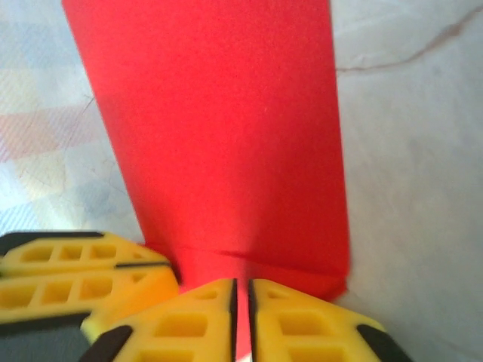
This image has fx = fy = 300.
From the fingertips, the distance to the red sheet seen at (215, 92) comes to 0.061 m.
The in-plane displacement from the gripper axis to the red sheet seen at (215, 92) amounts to 0.008 m left and 0.059 m up.
